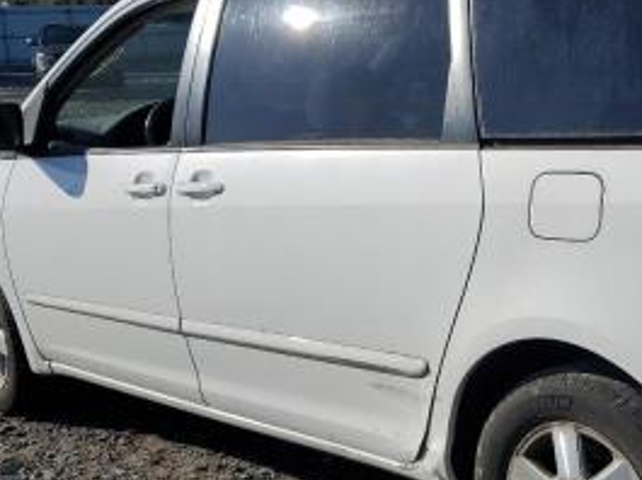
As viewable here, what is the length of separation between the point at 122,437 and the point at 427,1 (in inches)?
96.2

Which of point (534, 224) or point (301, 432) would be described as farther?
point (301, 432)

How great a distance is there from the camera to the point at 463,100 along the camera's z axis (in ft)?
10.8

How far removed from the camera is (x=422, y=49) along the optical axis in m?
3.48

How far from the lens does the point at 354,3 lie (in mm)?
3723

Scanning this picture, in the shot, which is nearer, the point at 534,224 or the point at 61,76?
the point at 534,224

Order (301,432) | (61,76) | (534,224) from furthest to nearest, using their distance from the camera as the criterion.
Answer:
(61,76) > (301,432) > (534,224)

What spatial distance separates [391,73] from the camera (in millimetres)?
3549

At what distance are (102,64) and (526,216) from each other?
234cm

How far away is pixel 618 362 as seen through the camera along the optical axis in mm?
2807

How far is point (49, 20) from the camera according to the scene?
4545 cm

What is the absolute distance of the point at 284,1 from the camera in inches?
157

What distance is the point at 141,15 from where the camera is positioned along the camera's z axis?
15.1ft

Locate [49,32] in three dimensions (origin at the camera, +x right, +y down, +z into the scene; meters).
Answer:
(-6.71, -5.18, 32.89)

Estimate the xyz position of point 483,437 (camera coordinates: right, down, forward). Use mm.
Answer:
(419, 512, 3191)

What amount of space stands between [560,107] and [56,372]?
2.75 m

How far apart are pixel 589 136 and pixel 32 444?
2.99 metres

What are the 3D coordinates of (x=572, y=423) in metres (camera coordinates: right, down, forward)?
(0.61, 0.44, 2.96)

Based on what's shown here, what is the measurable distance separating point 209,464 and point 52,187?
1176 mm

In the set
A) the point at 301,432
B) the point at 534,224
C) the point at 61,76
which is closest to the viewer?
the point at 534,224

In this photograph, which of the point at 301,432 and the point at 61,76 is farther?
the point at 61,76

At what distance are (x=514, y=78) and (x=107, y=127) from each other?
209 cm

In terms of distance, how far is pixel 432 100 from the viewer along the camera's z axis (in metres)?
3.39
